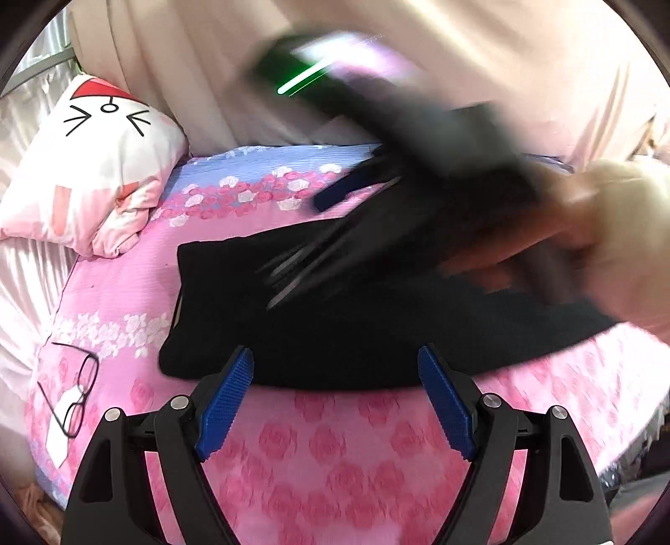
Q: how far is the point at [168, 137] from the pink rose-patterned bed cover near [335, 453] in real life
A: around 60 cm
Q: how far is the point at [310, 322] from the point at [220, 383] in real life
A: around 17 cm
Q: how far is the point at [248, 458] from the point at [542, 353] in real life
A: around 33 cm
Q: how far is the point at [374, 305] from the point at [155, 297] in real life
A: around 28 cm
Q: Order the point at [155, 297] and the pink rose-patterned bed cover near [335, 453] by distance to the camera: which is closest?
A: the pink rose-patterned bed cover near [335, 453]
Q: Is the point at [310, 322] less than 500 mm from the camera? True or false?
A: true
